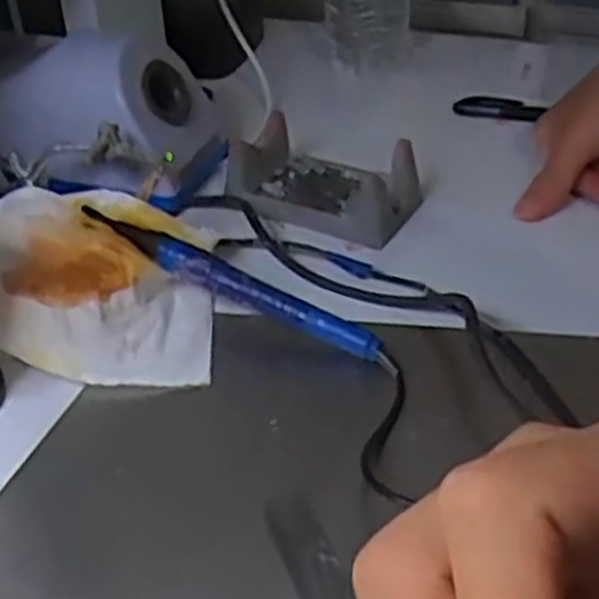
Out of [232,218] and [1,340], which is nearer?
[1,340]

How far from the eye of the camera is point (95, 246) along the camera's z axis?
0.455m

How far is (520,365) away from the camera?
42.5 centimetres

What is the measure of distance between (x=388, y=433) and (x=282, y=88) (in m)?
0.461

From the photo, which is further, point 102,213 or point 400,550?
point 102,213

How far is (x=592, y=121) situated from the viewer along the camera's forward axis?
52.5cm

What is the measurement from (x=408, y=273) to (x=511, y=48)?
35.5 centimetres

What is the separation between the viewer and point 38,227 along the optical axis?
45.8cm

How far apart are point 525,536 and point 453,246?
1.230 ft

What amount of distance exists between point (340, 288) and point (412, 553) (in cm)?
32.2

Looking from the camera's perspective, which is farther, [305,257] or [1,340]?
[305,257]

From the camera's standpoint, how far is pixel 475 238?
517mm

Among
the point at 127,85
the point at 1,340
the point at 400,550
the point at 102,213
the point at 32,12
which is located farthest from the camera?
the point at 32,12

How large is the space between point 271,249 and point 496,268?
12.6 cm

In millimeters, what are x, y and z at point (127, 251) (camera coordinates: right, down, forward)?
(-88, -25, 457)

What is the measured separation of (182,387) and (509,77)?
17.56 inches

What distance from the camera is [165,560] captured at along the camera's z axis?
35.2 centimetres

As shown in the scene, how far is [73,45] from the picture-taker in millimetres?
586

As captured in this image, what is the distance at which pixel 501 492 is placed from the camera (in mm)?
147

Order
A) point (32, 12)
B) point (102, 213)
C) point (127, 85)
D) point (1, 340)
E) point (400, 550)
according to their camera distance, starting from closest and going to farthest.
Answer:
point (400, 550)
point (1, 340)
point (102, 213)
point (127, 85)
point (32, 12)

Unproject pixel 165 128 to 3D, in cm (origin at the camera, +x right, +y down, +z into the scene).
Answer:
(-8.3, -10.6, 54.6)

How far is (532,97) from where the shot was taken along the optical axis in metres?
0.679

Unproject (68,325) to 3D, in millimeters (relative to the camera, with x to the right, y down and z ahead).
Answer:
(-111, 12, 431)
